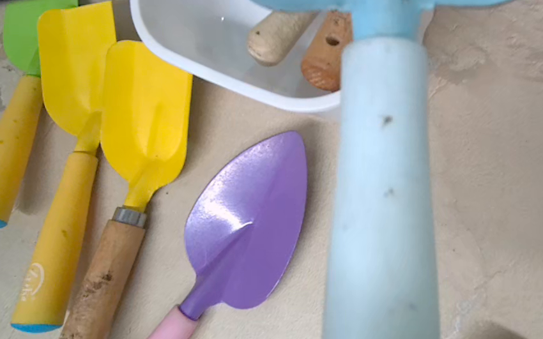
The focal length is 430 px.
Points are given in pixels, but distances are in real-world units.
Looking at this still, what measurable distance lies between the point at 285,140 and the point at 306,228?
50 millimetres

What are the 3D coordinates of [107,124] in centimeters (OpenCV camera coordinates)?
(-10.4, -2.9, 32.3)

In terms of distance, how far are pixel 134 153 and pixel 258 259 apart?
4.40 inches

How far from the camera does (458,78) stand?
23.4 cm

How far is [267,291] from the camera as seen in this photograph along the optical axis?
10.30 inches

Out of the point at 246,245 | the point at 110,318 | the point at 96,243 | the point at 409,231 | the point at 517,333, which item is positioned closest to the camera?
the point at 409,231

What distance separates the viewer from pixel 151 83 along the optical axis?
310mm

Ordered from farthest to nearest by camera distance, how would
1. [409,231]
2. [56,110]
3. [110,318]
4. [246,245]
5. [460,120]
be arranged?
[56,110], [110,318], [246,245], [460,120], [409,231]

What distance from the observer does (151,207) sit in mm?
316

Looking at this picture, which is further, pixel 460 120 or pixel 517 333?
pixel 460 120

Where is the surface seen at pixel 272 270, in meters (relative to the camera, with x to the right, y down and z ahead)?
(0.003, 0.054, 0.262)

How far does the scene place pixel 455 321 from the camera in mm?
216

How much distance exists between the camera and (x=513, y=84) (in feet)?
0.72

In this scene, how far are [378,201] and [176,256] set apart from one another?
0.791 feet

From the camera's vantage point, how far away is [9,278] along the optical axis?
1.182ft

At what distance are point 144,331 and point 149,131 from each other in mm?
118

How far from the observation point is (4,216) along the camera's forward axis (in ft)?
1.10

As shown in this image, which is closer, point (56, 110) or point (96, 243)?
point (96, 243)

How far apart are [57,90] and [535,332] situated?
344 mm

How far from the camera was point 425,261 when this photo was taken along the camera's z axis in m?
0.08

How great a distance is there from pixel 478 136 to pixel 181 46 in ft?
0.57

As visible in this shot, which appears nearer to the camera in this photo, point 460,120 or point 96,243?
point 460,120

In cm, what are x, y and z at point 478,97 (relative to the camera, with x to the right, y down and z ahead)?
(11.9, -3.9, 22.7)
